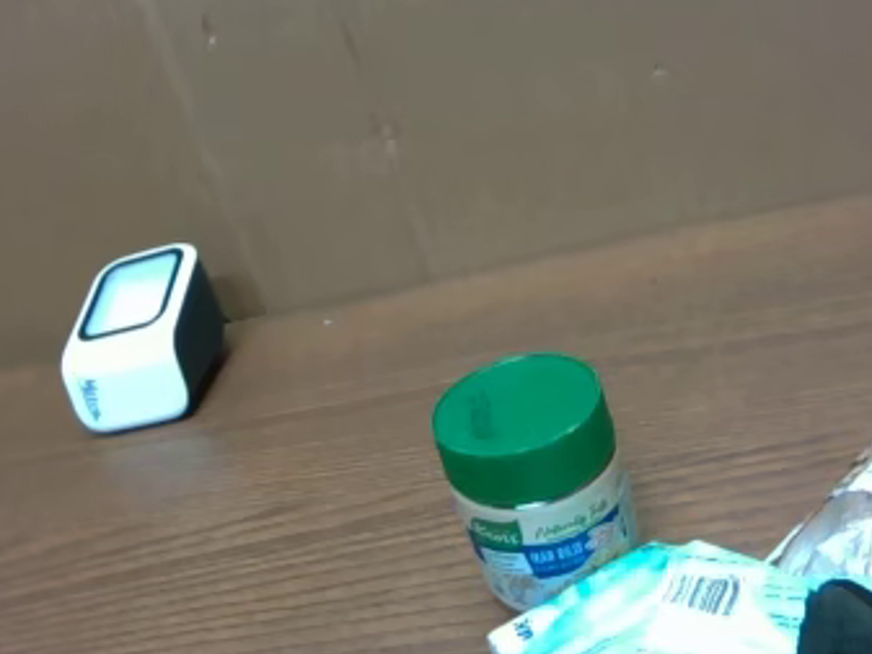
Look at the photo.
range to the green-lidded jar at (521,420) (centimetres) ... 30
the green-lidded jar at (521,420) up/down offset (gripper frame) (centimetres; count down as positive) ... 9
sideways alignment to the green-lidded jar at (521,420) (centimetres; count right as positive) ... 4
